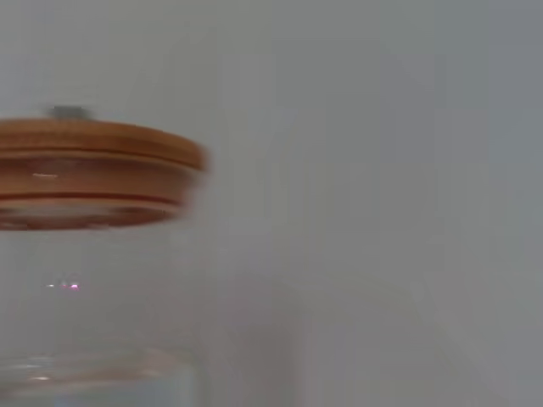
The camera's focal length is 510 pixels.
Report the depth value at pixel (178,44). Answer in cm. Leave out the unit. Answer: 33.8
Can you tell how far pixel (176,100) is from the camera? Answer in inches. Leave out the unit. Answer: 13.0
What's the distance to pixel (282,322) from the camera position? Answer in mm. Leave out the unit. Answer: 309
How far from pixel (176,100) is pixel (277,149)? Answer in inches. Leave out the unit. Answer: 2.9
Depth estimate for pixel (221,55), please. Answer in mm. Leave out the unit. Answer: 337
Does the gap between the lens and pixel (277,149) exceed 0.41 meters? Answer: no
